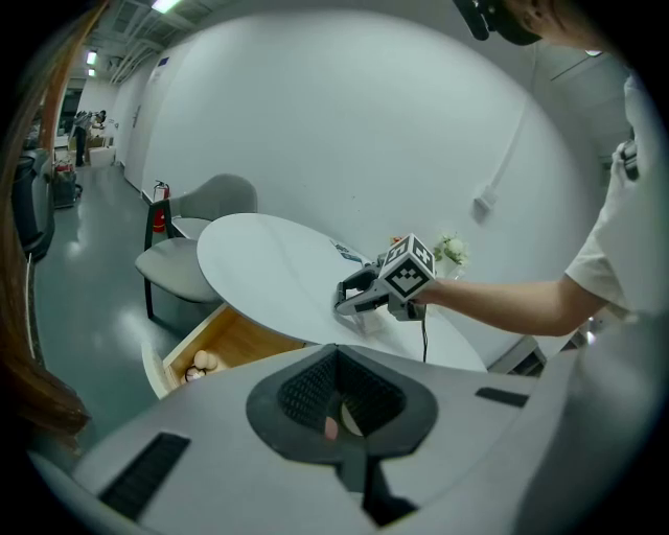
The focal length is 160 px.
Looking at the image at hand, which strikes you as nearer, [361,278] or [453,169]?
[361,278]

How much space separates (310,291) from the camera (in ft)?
1.162

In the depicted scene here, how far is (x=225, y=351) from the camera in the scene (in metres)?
0.332

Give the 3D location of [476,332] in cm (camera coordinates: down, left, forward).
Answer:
(38.5, -82.5, 69.4)

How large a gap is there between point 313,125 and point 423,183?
599mm

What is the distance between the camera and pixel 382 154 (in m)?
0.607

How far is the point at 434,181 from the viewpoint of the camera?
1.940ft

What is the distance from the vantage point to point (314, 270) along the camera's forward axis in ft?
1.433

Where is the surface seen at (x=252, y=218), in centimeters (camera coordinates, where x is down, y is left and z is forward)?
(-16.4, 27.8, 49.0)

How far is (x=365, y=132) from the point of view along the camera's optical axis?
1.922ft

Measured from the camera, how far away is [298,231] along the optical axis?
613mm

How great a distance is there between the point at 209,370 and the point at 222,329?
0.112m

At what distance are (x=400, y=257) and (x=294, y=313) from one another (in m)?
0.205

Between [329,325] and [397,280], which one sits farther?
[329,325]

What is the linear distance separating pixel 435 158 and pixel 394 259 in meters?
0.673

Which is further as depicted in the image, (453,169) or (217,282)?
(453,169)

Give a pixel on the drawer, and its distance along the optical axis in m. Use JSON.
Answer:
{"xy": [251, 338], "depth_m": 0.405}

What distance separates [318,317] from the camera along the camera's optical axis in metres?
0.300
